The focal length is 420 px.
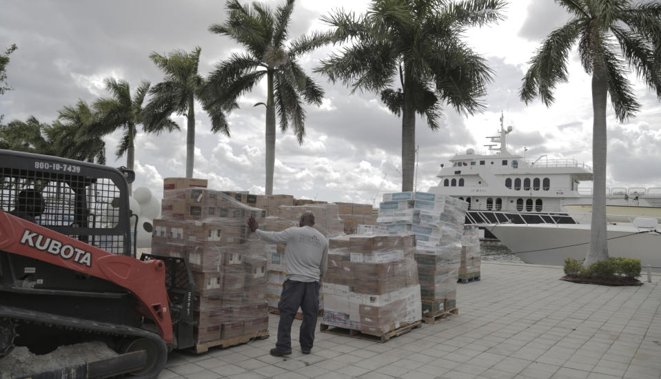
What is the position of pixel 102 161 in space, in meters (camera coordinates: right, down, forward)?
(-21.08, -2.58, 38.69)

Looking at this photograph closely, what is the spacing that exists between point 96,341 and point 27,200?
5.09ft

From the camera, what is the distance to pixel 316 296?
561cm

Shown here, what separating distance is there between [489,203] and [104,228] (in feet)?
120

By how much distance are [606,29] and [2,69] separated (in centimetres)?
2106

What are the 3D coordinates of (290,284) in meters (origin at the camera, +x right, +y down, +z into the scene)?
(-0.53, 1.26, 5.55)

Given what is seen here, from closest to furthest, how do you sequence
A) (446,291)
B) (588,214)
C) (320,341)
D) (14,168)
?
(14,168) < (320,341) < (446,291) < (588,214)

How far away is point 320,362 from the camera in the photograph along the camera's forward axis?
5316 millimetres

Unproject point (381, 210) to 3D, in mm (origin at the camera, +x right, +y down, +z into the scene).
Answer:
(1113, 459, 9141)

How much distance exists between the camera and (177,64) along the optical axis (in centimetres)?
2155

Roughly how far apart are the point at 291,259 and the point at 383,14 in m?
9.14

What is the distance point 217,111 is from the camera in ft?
77.6

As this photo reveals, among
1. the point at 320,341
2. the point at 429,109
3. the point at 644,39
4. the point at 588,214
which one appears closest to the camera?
the point at 320,341

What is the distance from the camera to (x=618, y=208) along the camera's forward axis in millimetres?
25859

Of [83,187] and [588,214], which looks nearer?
[83,187]

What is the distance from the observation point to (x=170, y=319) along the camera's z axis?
15.7ft

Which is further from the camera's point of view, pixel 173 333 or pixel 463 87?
pixel 463 87

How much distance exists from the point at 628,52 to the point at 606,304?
8455mm

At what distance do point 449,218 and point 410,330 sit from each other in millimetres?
2682

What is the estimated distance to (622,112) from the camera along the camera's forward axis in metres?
14.6

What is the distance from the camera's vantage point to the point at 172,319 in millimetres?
5164

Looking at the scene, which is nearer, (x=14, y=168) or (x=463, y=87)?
(x=14, y=168)

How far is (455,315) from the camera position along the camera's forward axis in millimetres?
8328
